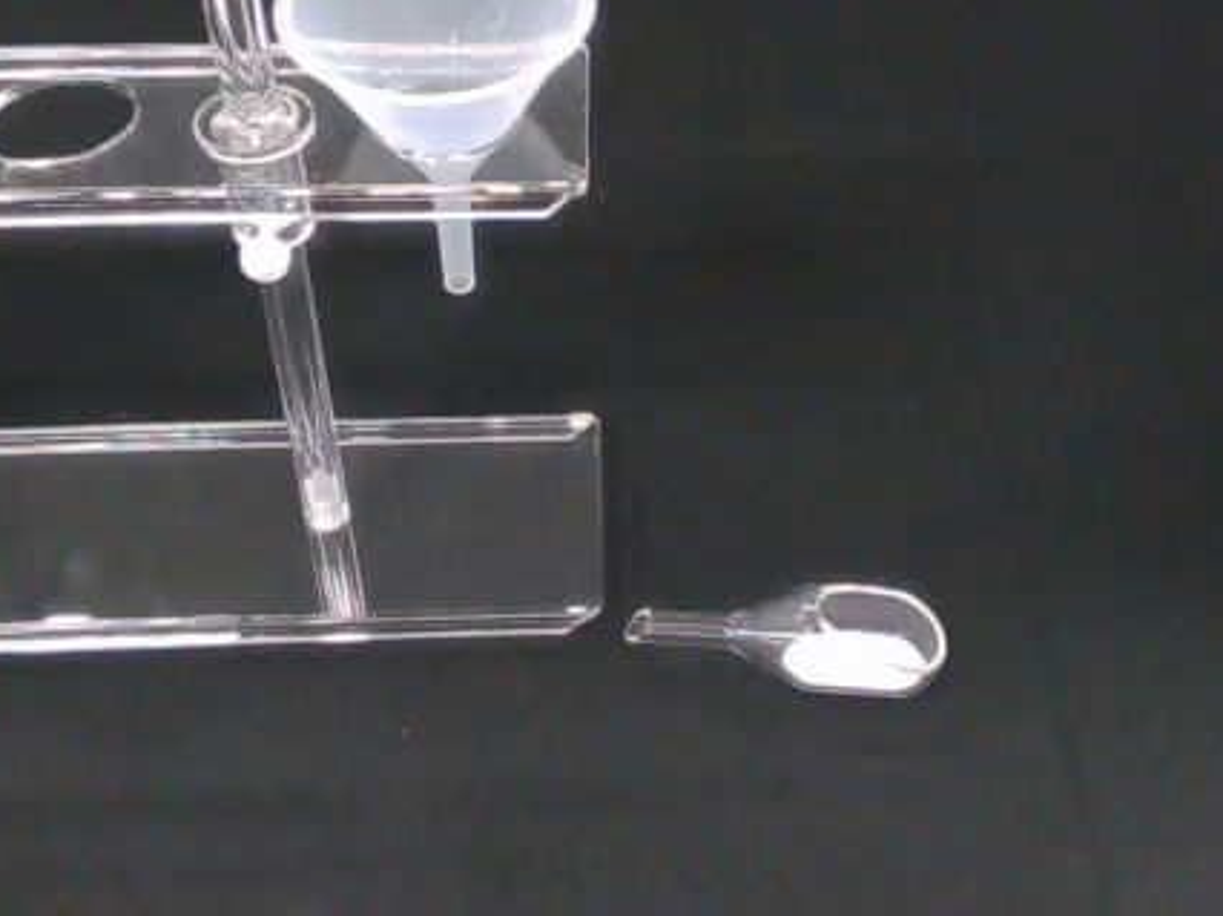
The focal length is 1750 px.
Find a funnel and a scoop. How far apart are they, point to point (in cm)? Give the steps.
Funnel: at (434, 18), depth ~ 52.1 cm
Scoop: at (842, 641), depth ~ 59.1 cm
Gap in the image plane ~ 23.9 cm
Depth gap = 59.1 - 52.1 = 7.0 cm
Distance = sqrt(gap in the image plane**2 + depth gap**2) = sqrt(23.9**2 + 7.0**2) = 24.9 cm
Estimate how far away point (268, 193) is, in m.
0.50
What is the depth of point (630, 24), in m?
0.89
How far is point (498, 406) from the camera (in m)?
0.68
